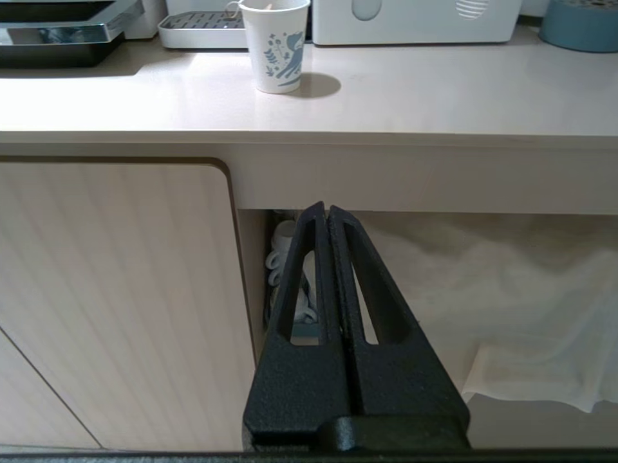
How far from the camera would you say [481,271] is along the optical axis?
0.703 m

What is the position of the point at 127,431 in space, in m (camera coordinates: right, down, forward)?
(-0.403, 0.446, 0.907)

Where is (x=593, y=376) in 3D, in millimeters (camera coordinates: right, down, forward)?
(483, 248, 729)

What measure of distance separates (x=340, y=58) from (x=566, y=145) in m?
0.292

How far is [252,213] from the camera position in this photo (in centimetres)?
61.5

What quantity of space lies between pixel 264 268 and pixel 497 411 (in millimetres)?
532

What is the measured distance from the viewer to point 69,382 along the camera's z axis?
30.04 inches

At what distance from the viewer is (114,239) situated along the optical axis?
50.7 centimetres

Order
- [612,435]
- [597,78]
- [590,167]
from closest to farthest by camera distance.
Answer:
[590,167] → [597,78] → [612,435]

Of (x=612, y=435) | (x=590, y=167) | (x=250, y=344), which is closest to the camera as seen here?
(x=590, y=167)

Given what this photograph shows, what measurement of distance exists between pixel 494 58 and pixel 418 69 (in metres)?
0.113

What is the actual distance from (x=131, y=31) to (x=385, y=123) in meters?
0.422

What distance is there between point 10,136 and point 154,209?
0.160m

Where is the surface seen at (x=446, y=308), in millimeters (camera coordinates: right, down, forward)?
(237, 134, 734)

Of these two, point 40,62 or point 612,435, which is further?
point 612,435

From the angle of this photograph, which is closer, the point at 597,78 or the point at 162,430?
the point at 597,78

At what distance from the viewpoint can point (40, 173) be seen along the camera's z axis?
0.444 meters

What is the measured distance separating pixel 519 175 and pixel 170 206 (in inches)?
14.90

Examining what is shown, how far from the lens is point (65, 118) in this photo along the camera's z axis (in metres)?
0.435

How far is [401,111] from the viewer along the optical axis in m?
0.446

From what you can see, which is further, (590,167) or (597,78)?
(597,78)

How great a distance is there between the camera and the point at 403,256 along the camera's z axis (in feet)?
2.391

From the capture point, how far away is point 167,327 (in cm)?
63.0
